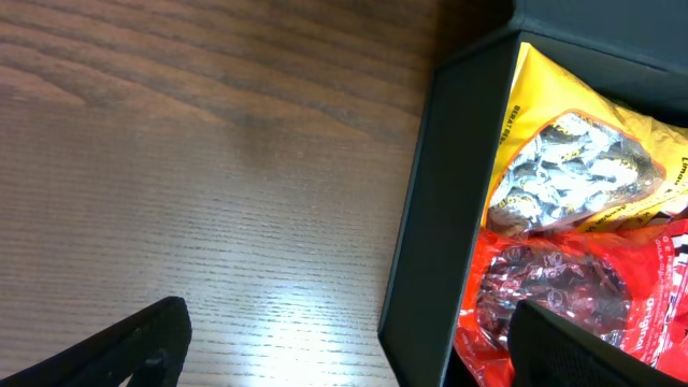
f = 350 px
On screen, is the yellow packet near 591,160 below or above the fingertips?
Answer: Above.
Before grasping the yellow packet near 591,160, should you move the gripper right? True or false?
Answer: True.
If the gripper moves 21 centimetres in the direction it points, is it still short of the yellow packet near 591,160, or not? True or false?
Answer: False.
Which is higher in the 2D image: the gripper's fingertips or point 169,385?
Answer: The gripper's fingertips.
